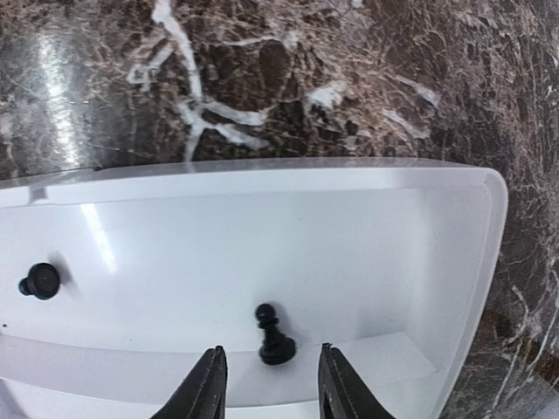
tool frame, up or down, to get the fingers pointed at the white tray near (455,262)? up
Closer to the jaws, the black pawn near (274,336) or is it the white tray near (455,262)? black pawn
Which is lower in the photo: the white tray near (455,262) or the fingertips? the fingertips
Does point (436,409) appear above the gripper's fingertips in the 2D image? no
